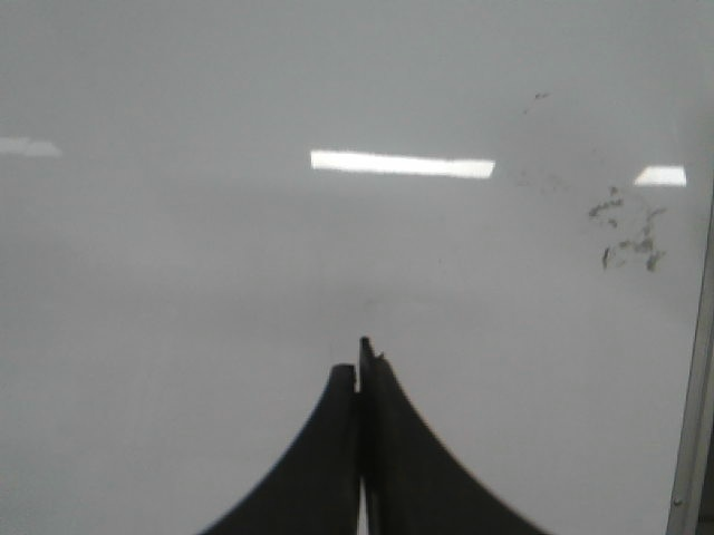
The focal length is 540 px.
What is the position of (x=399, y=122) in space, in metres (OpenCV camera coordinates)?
(0.025, -0.085, 0.348)

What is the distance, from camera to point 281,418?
38.2 centimetres

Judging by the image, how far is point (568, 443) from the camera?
1.271ft

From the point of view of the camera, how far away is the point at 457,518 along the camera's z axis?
0.207 ft

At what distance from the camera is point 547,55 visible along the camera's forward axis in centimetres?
34.2

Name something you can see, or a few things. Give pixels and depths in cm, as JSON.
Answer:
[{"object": "board", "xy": [169, 280], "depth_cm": 36.5}]

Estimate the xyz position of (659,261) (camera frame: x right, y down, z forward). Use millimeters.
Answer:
(199, 4, 367)

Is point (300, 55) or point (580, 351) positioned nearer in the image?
point (300, 55)

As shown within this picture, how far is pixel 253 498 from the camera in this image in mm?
69

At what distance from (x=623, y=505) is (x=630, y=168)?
0.24m

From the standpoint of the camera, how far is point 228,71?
1.119ft

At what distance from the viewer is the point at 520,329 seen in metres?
0.37

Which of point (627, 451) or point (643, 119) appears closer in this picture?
point (643, 119)

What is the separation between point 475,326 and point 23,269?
30.5 centimetres

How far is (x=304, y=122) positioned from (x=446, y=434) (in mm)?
234

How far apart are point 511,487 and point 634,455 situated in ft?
0.29

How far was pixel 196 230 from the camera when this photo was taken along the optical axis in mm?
359
